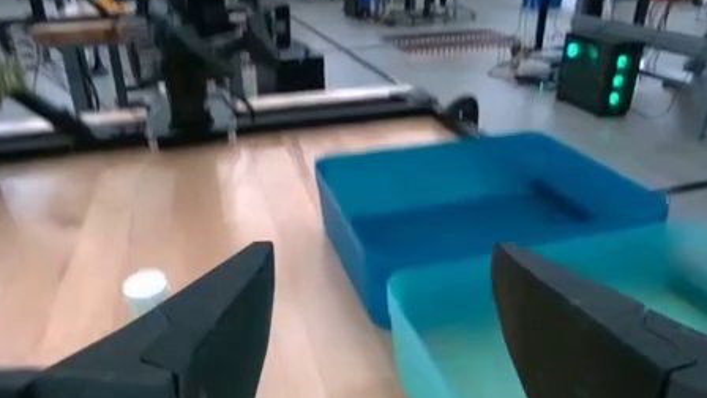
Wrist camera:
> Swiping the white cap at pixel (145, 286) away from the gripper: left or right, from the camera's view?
left
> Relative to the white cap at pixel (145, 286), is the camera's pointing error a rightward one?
yes
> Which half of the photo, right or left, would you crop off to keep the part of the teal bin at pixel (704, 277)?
left
